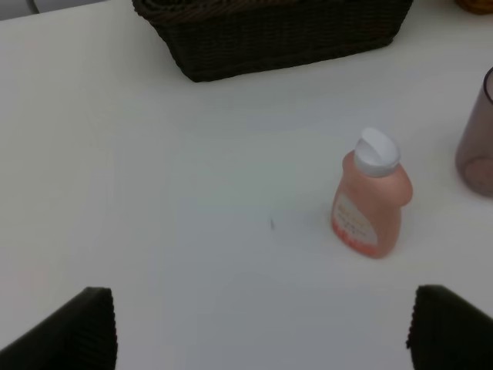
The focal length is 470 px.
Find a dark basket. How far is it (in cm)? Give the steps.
Position in the image: (269, 39)
Edges: (164, 41), (392, 41)
Apparent size = 392 − 164 = 228 px
Real size ≈ 24.4 cm
Depth = focal length × real size / apparent size = 470 × 24.4 / 228 = 50.3 cm
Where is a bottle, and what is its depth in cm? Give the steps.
Position in the image: (370, 203)
Edges: (341, 182), (405, 204)
Apparent size = √((405 − 341)² + (204 − 182)²) = 68 px
Real size ≈ 4.6 cm
Depth = focal length × real size / apparent size = 470 × 4.6 / 68 = 31.8 cm
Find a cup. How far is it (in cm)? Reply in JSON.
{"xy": [477, 147], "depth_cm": 36.3}
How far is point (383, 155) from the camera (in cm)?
29.1
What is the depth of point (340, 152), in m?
0.435
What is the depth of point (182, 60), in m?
0.459
